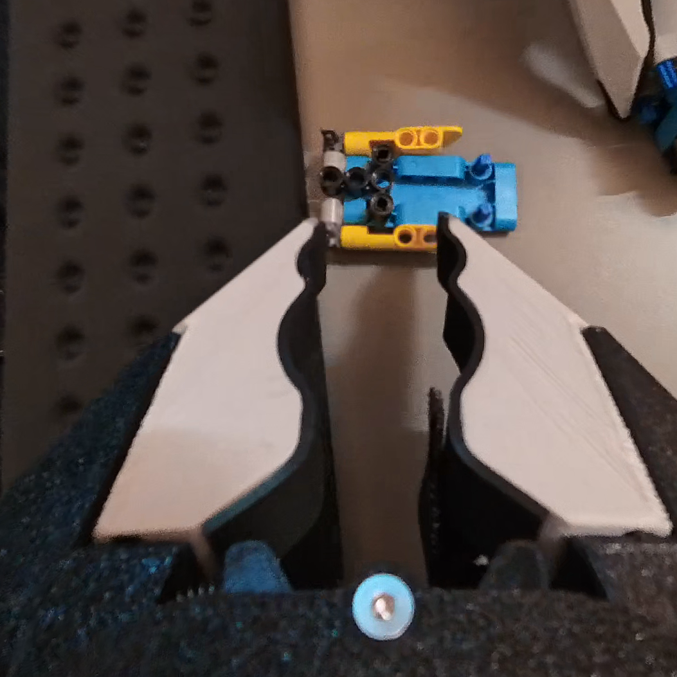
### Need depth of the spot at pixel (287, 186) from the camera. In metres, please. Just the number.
0.170

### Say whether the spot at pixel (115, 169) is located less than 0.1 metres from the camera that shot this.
no

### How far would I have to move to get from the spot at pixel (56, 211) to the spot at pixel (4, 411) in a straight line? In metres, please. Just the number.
0.064

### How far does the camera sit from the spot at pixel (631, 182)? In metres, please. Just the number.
0.160

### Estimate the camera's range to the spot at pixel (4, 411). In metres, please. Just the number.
0.172

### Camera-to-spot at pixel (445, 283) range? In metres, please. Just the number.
0.127

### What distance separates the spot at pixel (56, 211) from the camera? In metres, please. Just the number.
0.173

